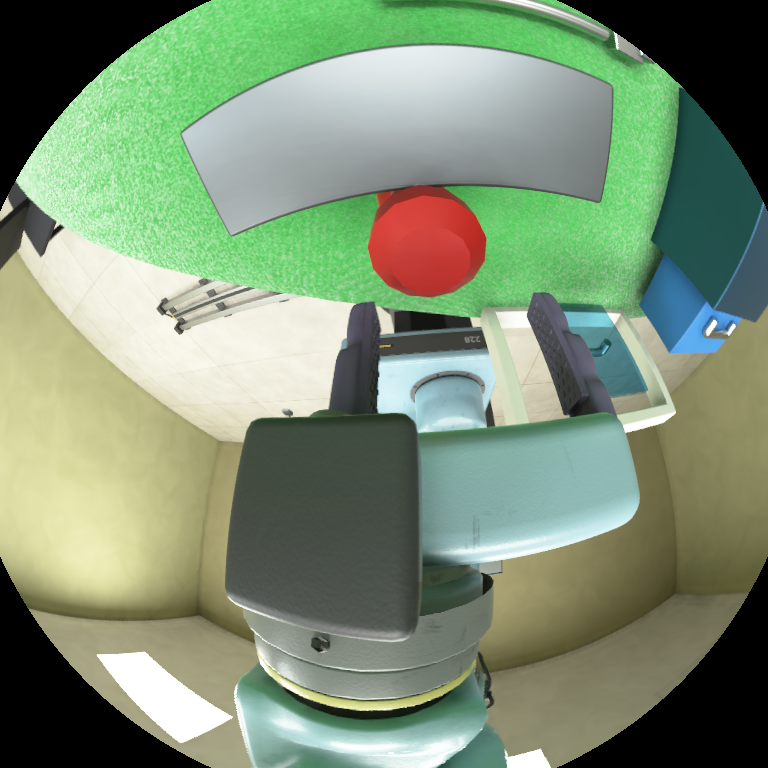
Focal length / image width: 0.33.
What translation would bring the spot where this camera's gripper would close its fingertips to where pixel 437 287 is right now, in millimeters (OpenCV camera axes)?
(16, 7, -51)

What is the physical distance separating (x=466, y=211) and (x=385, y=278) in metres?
0.029

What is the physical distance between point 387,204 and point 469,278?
3.0 cm

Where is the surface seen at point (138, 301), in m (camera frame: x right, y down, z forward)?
(-1.688, -0.567, 1.093)

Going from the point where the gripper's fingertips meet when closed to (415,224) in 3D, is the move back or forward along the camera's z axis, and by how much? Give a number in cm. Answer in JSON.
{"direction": "back", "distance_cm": 6.5}

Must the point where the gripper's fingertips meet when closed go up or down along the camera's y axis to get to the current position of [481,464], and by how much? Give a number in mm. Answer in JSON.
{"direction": "down", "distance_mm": 50}

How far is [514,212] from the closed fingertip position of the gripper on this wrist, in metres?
0.195

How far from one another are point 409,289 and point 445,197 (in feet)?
0.087

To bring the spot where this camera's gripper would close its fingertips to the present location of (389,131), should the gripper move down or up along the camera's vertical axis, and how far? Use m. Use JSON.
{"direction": "up", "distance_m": 0.038}

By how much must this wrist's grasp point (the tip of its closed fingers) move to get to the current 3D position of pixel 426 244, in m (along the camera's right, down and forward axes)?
(0.012, 0.000, -0.062)

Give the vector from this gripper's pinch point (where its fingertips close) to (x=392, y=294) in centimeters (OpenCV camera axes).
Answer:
(1.2, -7.1, 16.7)

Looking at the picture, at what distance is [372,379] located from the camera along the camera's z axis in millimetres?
90

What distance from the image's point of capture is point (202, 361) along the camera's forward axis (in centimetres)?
168.9

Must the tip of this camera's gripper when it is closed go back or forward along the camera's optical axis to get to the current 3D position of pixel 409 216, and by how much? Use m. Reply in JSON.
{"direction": "back", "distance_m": 0.066}

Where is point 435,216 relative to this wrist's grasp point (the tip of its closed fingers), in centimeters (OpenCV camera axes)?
(1.4, -0.5, -6.7)

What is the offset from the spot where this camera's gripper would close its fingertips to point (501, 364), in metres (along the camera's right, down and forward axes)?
(0.124, 0.012, 0.129)

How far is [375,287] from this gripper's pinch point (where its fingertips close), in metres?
0.177

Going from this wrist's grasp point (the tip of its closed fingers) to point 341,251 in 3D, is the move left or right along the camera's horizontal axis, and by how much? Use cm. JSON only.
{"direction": "left", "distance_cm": 4.1}

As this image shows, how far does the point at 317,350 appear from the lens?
1.589 metres

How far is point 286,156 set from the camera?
1.98 inches
